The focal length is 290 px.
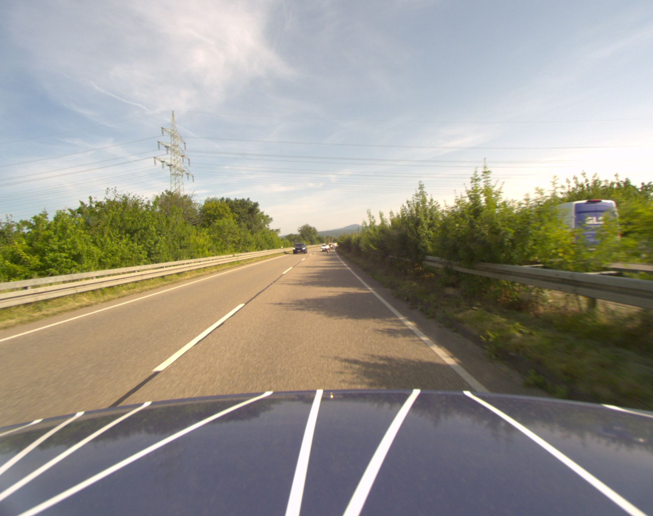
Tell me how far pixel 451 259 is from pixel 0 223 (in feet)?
132

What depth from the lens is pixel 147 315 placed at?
7285mm

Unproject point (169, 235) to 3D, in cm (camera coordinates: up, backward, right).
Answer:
(159, -1997, -1117)

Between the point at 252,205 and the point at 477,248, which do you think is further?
the point at 252,205

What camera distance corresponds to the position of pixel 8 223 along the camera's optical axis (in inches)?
1085

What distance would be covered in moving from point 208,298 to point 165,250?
34.3 ft

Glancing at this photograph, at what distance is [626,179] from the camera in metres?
17.6

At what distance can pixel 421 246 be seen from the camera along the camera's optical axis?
30.7 feet

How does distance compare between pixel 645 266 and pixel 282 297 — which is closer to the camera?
pixel 645 266

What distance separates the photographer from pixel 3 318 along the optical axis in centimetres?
620

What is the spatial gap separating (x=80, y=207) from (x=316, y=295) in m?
31.8

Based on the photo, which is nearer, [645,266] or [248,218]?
[645,266]

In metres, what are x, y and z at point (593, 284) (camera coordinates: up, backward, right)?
(-0.35, -4.08, 3.70)

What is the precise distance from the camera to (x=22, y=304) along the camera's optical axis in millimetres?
6526

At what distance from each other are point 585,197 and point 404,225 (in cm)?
1488

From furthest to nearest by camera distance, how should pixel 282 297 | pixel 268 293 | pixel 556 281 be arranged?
pixel 268 293, pixel 282 297, pixel 556 281

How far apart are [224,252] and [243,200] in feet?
149

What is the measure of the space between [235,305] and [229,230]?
32577mm

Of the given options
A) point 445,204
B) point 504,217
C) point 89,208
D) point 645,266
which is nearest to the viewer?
point 645,266

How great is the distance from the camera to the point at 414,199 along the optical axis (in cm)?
1128

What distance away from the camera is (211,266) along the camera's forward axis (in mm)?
17625

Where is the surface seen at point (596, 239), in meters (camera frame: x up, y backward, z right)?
(0.27, -4.23, 3.90)

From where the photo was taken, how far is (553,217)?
5.21 meters
